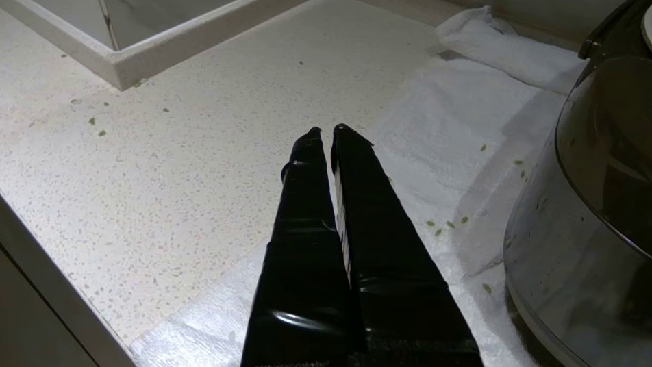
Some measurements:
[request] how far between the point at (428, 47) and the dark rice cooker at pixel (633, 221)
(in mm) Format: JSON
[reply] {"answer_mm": 480}
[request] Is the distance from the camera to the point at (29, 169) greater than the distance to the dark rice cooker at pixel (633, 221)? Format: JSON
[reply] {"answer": true}
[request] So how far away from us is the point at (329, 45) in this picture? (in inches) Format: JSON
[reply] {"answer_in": 24.8}
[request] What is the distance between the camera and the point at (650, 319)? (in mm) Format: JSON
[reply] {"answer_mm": 212}
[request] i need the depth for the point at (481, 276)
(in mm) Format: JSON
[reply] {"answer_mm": 369}
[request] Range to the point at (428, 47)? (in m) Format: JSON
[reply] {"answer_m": 0.629}
